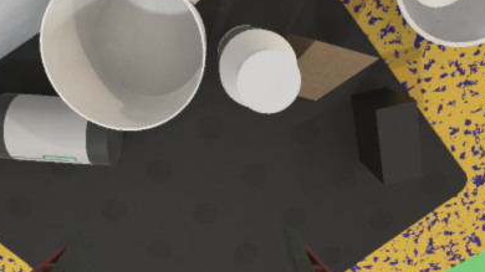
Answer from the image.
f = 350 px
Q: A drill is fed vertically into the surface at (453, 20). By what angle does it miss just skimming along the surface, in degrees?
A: About 38 degrees
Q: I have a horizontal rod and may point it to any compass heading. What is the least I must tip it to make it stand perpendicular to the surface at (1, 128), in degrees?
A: About 75 degrees
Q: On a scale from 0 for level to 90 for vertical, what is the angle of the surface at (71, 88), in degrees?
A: About 90 degrees
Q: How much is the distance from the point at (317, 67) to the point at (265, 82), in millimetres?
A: About 88 mm
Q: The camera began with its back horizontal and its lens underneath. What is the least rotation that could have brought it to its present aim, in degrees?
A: About 20 degrees
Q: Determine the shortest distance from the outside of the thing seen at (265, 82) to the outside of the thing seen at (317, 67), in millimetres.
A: About 7 mm
